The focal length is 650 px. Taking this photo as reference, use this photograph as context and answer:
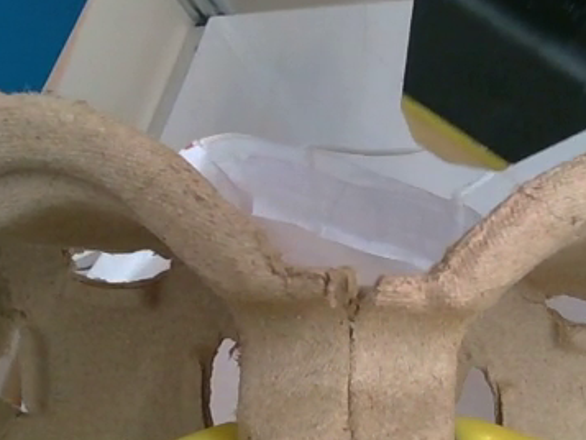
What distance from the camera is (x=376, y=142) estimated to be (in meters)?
0.596

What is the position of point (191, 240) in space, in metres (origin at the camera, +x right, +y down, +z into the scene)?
(-0.011, 0.002, 0.074)

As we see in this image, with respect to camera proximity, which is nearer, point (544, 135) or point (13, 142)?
point (13, 142)

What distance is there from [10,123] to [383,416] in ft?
0.179

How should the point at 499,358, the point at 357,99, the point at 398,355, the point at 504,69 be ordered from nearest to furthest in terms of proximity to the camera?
the point at 398,355 < the point at 499,358 < the point at 504,69 < the point at 357,99

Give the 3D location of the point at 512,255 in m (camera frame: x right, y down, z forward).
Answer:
(0.025, 0.004, 0.070)

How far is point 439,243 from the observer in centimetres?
26.6

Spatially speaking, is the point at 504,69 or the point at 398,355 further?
the point at 504,69

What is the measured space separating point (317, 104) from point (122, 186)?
0.584 metres

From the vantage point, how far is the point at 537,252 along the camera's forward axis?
0.072 meters

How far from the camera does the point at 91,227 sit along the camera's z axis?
9.8cm

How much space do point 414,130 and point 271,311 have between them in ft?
0.405

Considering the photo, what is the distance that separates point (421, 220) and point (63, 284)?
0.175 metres

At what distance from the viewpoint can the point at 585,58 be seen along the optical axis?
0.149 meters

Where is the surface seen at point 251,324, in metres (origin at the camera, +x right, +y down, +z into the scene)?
(-0.005, 0.012, 0.077)

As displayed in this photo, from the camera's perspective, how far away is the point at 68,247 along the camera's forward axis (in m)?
0.106

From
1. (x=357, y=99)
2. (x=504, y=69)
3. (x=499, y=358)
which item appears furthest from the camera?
(x=357, y=99)

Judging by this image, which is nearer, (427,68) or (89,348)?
(89,348)

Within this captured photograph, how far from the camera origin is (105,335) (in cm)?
11.6

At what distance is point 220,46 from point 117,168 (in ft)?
2.318

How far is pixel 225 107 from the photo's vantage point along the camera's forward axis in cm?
69.9

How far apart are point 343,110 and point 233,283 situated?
570mm

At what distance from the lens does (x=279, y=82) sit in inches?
26.92
